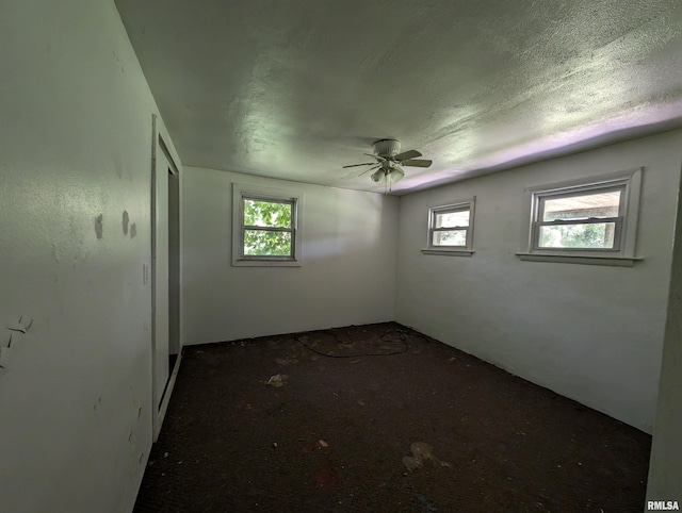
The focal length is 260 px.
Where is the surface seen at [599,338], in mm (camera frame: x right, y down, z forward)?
(2294, 733, 2275)

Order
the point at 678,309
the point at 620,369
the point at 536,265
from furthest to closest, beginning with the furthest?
the point at 536,265 > the point at 620,369 > the point at 678,309

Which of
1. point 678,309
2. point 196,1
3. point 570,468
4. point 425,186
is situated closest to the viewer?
point 678,309

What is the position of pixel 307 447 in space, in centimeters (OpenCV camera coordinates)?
(-23, 133, 179)

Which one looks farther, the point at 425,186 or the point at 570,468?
the point at 425,186

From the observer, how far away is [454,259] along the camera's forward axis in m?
3.67

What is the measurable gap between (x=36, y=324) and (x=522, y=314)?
3579 mm

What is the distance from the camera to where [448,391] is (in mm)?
2555

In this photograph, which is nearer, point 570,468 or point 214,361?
point 570,468

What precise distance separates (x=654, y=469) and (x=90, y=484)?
62.1 inches

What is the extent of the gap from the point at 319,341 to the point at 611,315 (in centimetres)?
313

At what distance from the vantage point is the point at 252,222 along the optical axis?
3.67m

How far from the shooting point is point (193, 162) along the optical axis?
3.10 meters

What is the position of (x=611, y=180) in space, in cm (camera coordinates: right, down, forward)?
(235, -66, 223)

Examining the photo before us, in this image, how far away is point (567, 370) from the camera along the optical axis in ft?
8.14

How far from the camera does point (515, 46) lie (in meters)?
1.24

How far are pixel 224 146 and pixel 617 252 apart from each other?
146 inches

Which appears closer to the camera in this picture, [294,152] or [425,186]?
[294,152]

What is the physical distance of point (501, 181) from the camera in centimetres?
310

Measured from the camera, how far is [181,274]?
10.3ft

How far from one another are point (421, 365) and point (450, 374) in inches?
12.9

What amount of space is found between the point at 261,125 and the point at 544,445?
3290mm

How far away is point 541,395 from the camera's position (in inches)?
99.4
